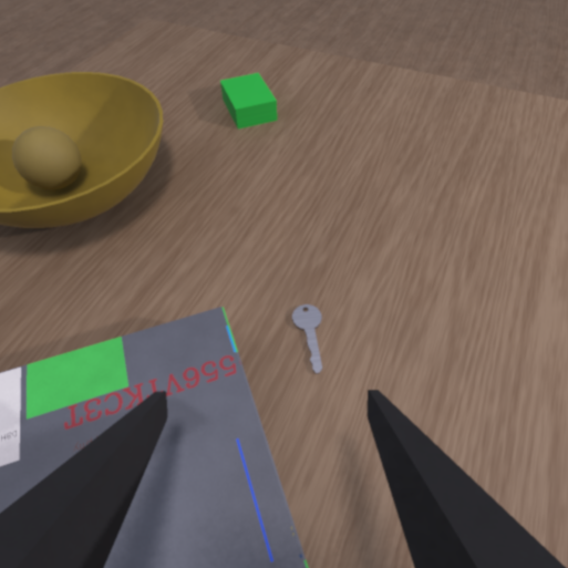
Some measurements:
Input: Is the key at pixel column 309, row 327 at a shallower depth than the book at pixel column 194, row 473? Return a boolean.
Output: false
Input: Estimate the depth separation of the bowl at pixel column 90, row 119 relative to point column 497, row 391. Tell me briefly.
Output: Roughly 14.5 cm.
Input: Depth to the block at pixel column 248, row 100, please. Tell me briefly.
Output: 42.4 cm, roughly.
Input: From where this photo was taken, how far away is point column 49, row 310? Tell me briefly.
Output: 30.4 cm from the camera.
